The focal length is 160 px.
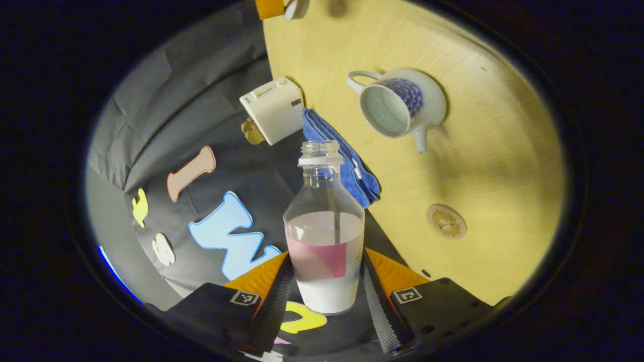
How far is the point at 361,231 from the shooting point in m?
0.11

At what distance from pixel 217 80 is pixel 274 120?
0.42 m

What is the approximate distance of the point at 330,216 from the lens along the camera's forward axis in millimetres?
100

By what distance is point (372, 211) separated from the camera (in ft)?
1.86

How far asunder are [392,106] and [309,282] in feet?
0.66

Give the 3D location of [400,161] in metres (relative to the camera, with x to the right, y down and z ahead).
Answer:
(0.147, -0.048, 0.278)

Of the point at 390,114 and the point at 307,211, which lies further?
the point at 390,114

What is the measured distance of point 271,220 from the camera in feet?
1.74

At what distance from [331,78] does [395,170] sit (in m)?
0.25

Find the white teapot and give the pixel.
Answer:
(398, 103)

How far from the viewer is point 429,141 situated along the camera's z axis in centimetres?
18.1

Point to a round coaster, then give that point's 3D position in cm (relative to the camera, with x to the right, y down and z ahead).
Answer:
(446, 220), at (24.1, 8.2, 24.0)

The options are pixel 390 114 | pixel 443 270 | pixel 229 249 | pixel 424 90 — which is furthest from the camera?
pixel 229 249

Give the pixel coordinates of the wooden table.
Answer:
[493, 151]

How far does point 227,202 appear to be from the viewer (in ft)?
1.71

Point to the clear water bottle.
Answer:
(324, 236)

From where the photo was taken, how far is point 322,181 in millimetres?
107

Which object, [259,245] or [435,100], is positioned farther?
[259,245]

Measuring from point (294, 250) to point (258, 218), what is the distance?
1.551ft

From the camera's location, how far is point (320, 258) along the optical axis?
0.324 feet

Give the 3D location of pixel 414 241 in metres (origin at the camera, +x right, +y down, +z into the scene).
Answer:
(0.293, 0.208, 0.426)
